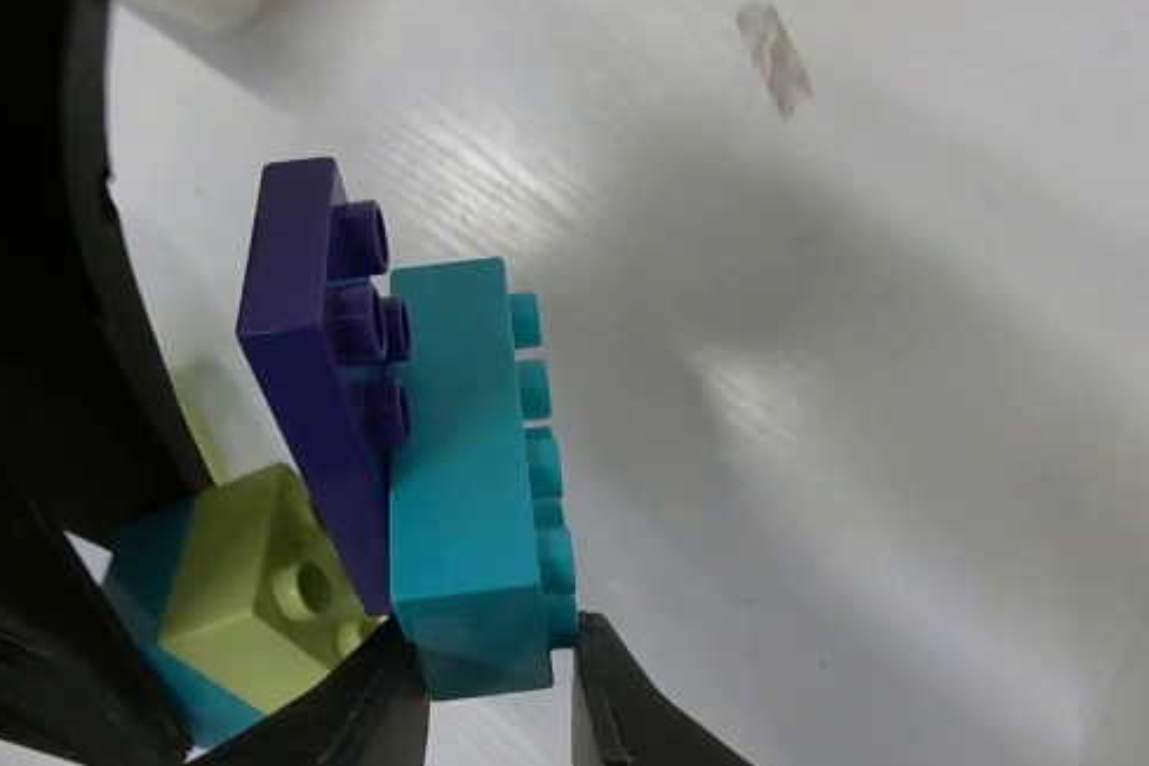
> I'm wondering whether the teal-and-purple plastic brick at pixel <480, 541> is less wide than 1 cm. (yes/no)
No.
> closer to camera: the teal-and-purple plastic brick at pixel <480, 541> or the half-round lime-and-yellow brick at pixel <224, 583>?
The teal-and-purple plastic brick.
